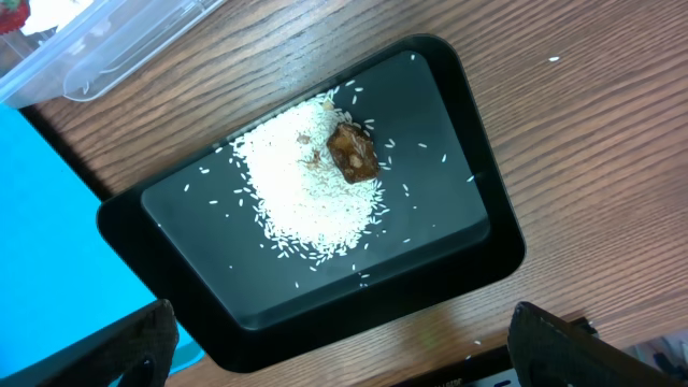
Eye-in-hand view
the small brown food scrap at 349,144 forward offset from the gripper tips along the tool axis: 6.3 inches
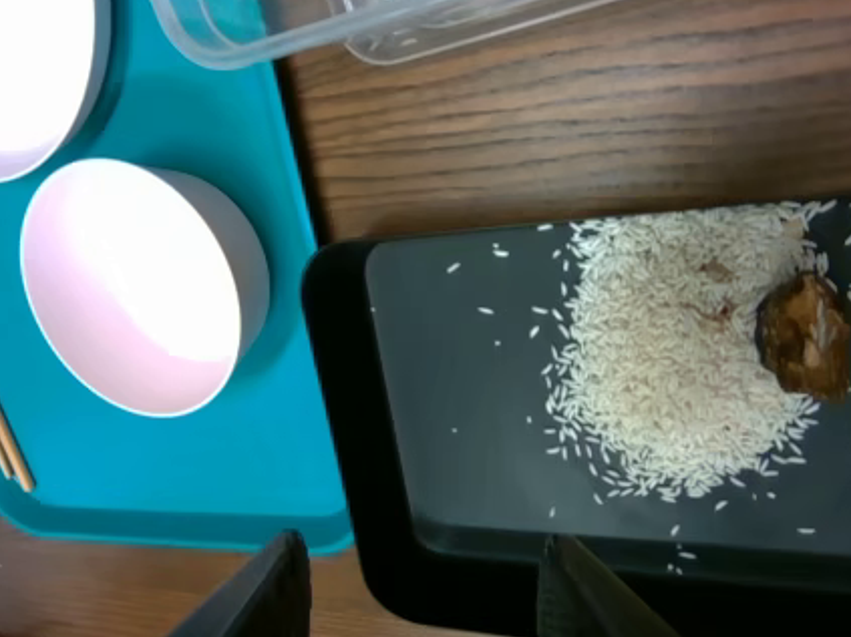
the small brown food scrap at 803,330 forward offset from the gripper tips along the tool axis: 5.2 inches
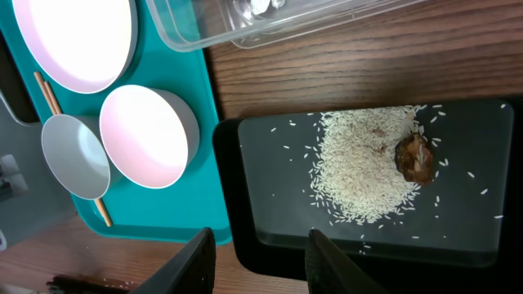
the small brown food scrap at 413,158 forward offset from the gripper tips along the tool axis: 5.1 inches
